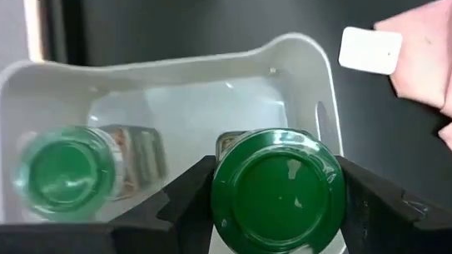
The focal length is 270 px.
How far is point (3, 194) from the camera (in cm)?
14.9
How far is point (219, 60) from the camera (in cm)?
18.5
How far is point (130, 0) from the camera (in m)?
0.240
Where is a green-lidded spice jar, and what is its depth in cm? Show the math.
Location: (279, 194)
Opposite edges: (211, 197), (345, 197)
Size in the image = 345 - 211 = 134 px
Real size ~ 4.3 cm
Depth = focal length * real size / size in the image = 270 * 4.3 / 134 = 8.7 cm
